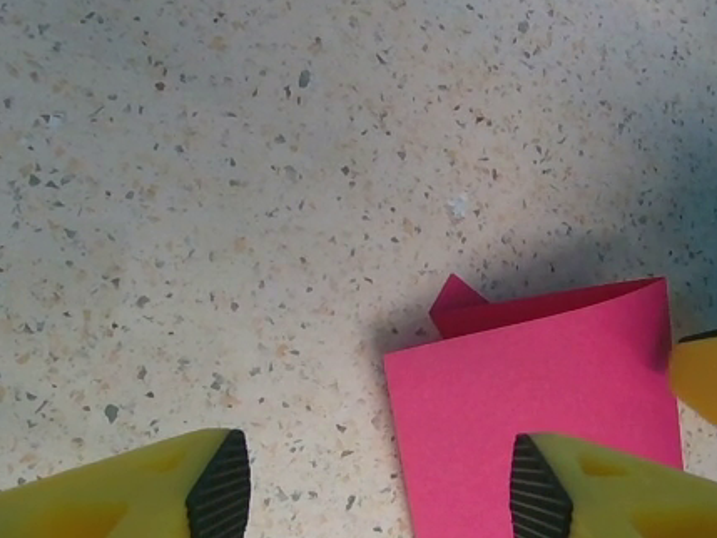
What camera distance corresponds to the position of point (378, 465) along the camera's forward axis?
19.9cm

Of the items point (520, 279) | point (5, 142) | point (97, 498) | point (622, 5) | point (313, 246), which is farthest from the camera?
point (622, 5)

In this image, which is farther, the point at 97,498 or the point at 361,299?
the point at 361,299

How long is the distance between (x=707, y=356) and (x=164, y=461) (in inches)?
6.50

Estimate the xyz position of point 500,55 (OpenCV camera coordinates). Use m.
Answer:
(0.049, -0.073, 0.218)

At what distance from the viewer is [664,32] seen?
0.819 feet

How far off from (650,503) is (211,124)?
0.146 m

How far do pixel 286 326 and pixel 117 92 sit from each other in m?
0.078

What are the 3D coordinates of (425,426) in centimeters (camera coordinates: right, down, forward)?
(2.0, 4.6, 19.5)

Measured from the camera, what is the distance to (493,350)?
0.618 ft

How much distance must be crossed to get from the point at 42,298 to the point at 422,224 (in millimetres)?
109

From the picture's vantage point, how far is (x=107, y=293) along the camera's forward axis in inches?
6.63

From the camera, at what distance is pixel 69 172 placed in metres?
0.165

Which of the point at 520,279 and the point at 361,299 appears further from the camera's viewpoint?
the point at 520,279

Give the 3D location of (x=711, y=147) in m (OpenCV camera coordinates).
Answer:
(0.145, -0.050, 0.259)

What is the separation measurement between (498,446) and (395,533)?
41 millimetres

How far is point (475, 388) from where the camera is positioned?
0.192 m

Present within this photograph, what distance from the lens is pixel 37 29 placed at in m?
0.161

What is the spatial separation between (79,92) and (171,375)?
0.077m

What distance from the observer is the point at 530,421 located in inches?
7.67

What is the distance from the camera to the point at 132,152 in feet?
0.559

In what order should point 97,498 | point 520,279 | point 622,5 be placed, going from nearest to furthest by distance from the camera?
1. point 97,498
2. point 520,279
3. point 622,5

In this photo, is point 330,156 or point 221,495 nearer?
point 221,495
